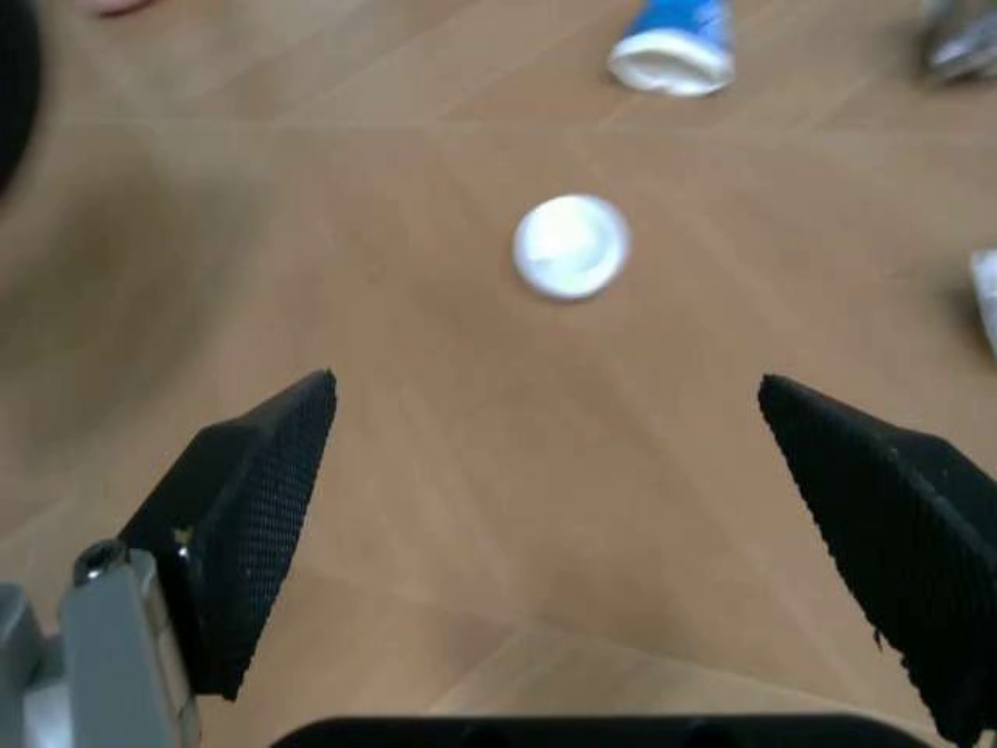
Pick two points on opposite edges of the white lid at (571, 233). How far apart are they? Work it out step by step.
Actual span ≈ 9.0 cm
Edges: (571, 195), (571, 299)
Span in the image = 299 - 195 = 104 px
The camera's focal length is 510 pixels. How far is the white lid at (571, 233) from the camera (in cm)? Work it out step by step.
Depth = focal length × actual span / span in the image = 510 × 9.0 / 104 = 44.1 cm
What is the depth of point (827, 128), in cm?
50.3
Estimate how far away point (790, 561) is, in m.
0.335
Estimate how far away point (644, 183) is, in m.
0.508
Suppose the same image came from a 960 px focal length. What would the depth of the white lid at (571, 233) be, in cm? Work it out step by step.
Depth = focal length × actual span / span in the image = 960 × 9.0 / 104 = 83.1 cm
